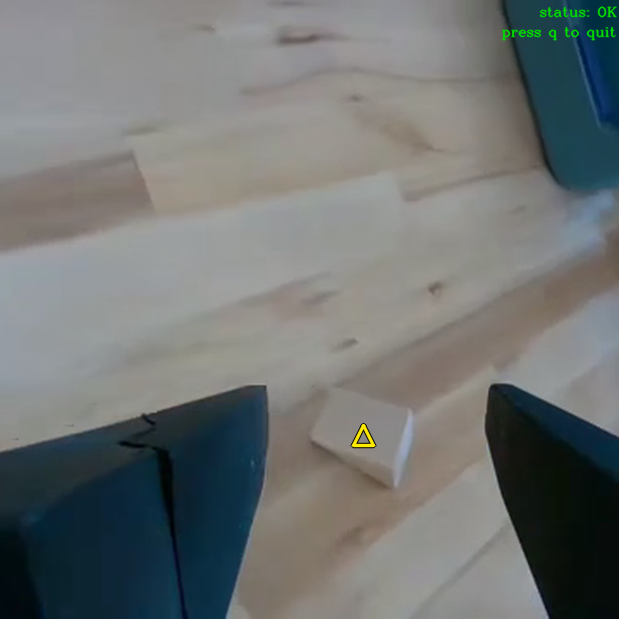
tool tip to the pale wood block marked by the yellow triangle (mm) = 151
